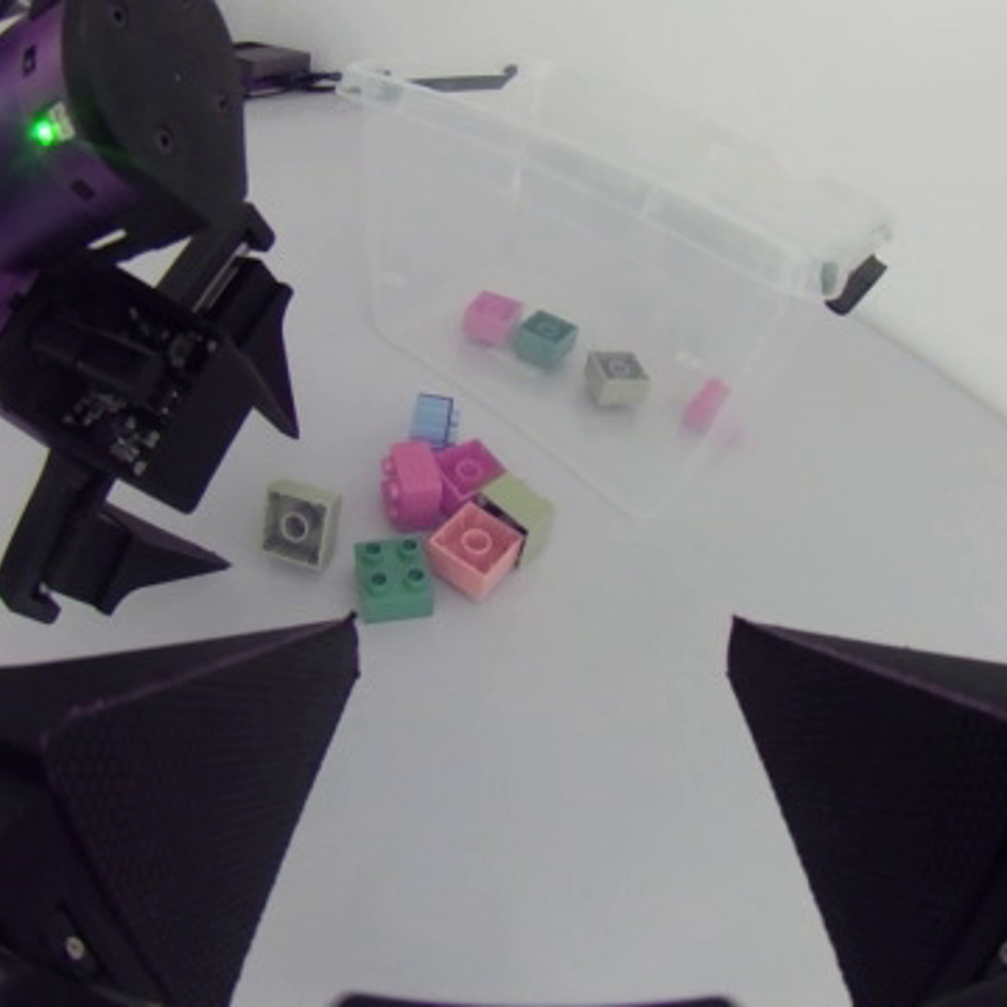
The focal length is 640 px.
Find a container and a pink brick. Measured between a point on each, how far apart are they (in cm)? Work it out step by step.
Container: at (566, 197), depth ~ 24.3 cm
Pink brick: at (474, 546), depth ~ 29.1 cm
Gap across the image ~ 15.3 cm
Depth gap = 29.1 - 24.3 = 4.8 cm
Straight-line distance = sqrt(gap across the image**2 + depth gap**2) = sqrt(15.3**2 + 4.8**2) = 16.0 cm
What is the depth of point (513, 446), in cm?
36.4
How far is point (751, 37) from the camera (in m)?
0.532
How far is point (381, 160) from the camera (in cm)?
30.4
